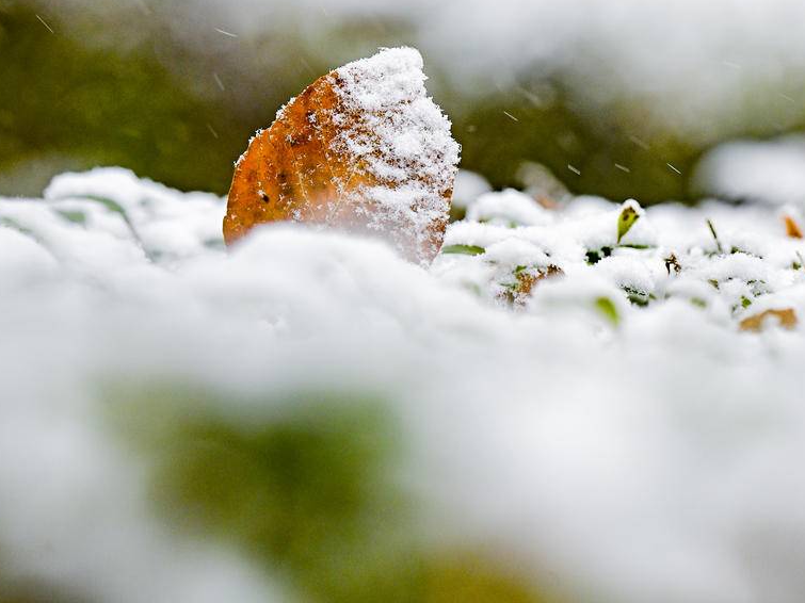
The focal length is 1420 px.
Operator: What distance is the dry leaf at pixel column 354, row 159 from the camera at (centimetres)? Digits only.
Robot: 30.0
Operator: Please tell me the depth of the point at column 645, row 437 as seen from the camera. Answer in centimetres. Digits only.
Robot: 18.4
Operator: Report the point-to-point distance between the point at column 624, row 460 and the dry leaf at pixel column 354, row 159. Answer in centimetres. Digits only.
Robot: 13.3
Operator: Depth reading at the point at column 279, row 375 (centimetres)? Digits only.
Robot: 18.5
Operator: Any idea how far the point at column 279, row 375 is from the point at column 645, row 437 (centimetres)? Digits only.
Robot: 4.8
